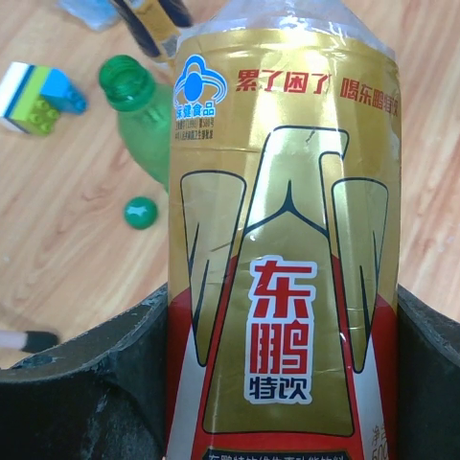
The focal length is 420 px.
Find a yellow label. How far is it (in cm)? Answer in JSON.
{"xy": [287, 162], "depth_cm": 9.2}
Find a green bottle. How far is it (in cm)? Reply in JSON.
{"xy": [140, 98], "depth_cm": 25.0}
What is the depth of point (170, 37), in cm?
35.4
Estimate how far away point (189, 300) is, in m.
0.096
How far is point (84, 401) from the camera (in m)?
0.061
